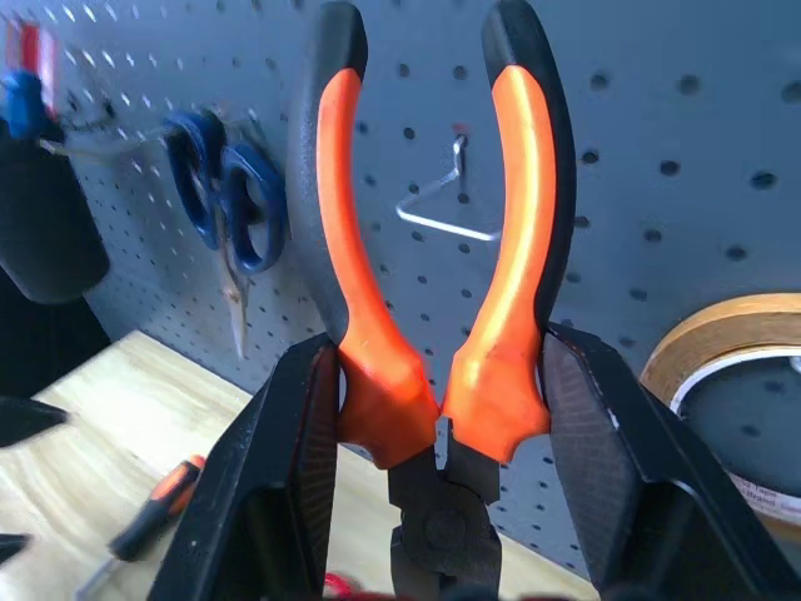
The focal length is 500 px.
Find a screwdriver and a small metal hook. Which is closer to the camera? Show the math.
Screwdriver: at (170, 495), depth ≈ 37.5 cm
Small metal hook: at (416, 197), depth ≈ 22.3 cm
Compare the depths: 22.3 < 37.5
Closer: small metal hook
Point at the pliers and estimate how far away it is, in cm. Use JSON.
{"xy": [446, 544], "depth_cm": 9.0}
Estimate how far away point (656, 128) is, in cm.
15.5
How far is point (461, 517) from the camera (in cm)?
9.0
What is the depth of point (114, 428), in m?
0.482
